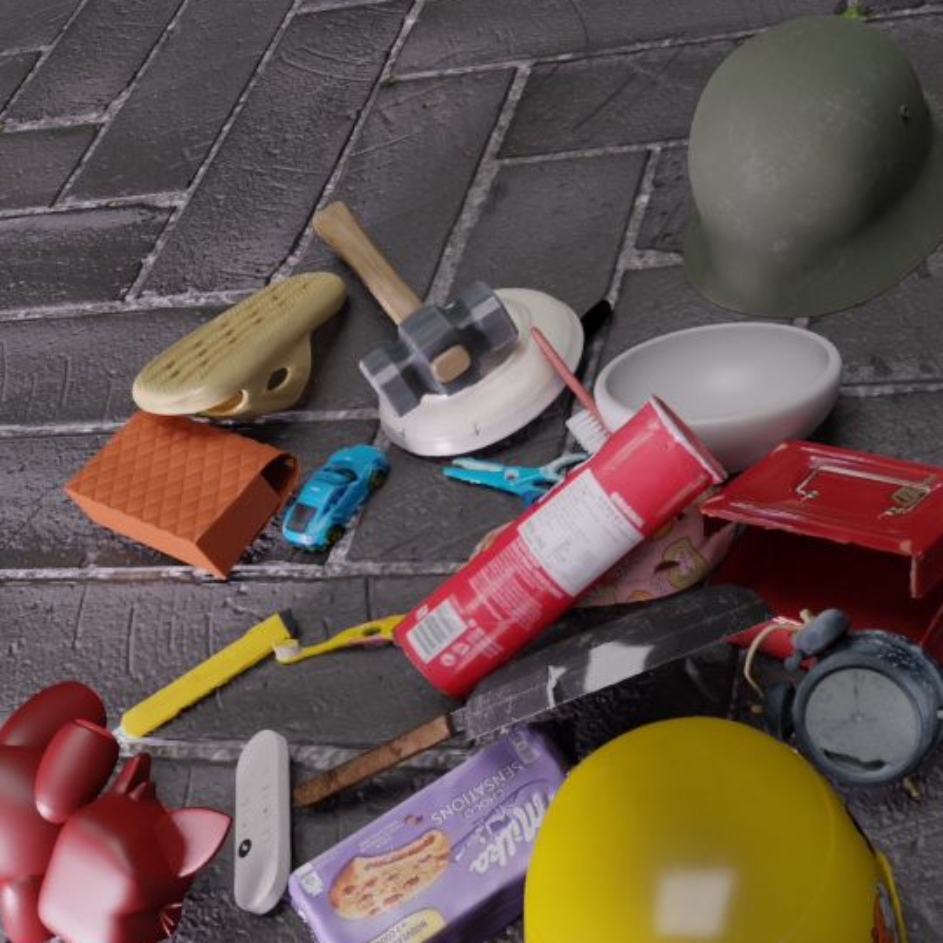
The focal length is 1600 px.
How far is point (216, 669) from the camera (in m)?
1.159
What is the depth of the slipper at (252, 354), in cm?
135.7
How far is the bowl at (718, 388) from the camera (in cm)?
115.1
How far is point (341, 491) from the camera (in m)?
1.235
